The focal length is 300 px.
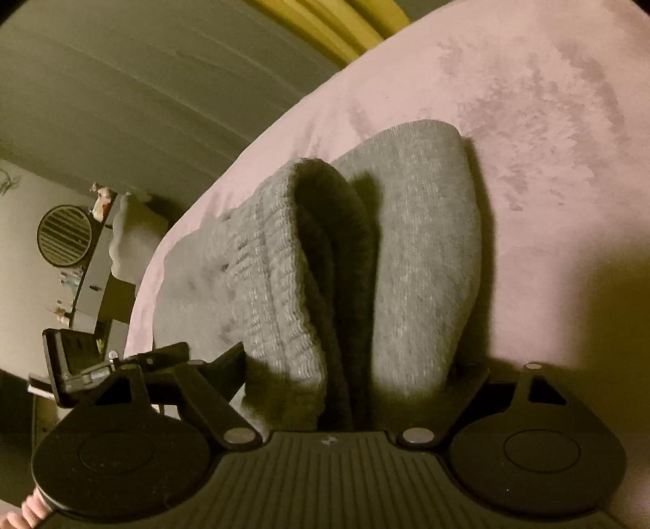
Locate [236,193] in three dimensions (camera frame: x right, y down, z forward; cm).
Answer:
(-14.6, -12.0, 44.0)

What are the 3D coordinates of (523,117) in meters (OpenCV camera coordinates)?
(0.122, -0.098, 0.145)

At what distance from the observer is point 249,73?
3.044 feet

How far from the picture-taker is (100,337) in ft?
4.52

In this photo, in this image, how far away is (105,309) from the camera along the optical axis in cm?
135.7

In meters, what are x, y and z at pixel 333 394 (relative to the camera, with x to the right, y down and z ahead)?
(0.001, 0.049, 0.115)

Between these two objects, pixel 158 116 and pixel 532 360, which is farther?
pixel 158 116

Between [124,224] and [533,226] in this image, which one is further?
[124,224]

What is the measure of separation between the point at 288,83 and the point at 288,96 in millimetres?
64

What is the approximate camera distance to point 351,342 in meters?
0.13

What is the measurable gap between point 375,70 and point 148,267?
82.1 cm

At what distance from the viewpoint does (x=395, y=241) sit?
132 mm

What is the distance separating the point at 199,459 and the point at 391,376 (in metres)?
0.08

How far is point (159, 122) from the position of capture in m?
1.09

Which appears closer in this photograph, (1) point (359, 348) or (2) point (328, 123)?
(1) point (359, 348)

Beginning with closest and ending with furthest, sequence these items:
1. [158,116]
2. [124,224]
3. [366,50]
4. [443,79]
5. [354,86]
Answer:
[443,79]
[354,86]
[366,50]
[158,116]
[124,224]

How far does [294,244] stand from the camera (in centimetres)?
11.2

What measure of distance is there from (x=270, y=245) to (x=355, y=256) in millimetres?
45

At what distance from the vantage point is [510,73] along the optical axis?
0.16m

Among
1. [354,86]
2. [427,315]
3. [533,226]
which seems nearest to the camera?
[427,315]

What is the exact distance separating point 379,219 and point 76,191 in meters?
2.29

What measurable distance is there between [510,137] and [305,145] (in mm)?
240

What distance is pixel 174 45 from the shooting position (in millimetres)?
760
